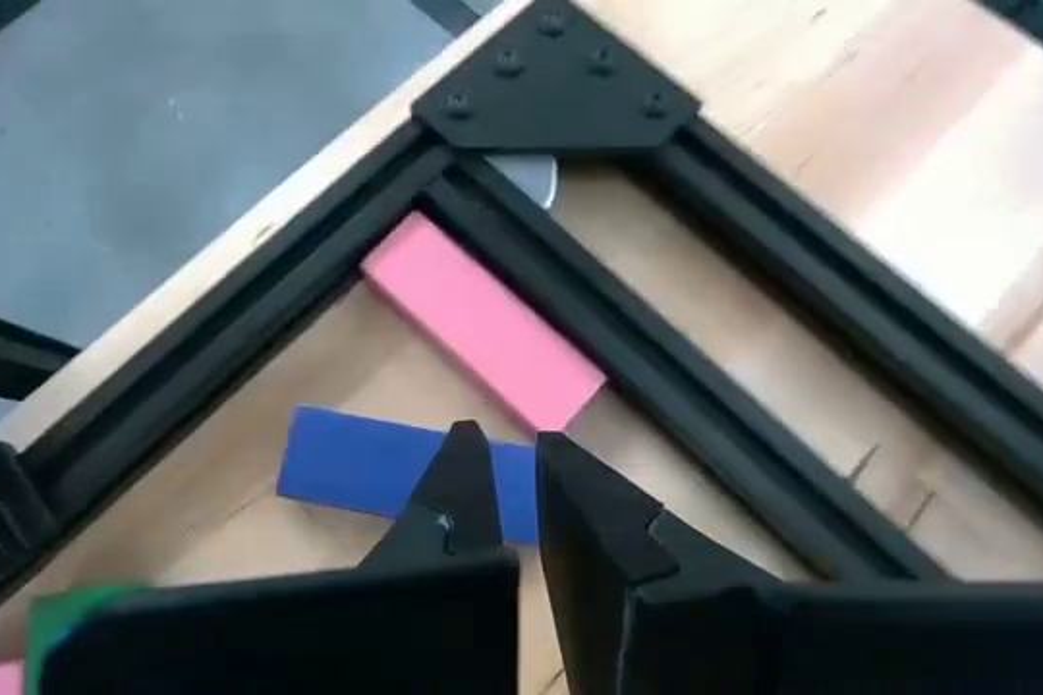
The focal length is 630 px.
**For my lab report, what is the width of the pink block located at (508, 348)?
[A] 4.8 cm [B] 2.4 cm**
[B] 2.4 cm

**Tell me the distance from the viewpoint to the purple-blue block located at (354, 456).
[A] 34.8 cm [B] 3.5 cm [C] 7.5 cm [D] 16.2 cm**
[D] 16.2 cm

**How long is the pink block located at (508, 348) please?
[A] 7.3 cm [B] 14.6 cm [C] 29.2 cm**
[A] 7.3 cm

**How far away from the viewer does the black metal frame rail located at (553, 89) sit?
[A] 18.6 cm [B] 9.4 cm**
[A] 18.6 cm

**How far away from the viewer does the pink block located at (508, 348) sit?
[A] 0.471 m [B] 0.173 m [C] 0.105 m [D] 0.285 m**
[B] 0.173 m

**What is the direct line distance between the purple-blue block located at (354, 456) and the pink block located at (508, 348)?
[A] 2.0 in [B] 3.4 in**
[A] 2.0 in

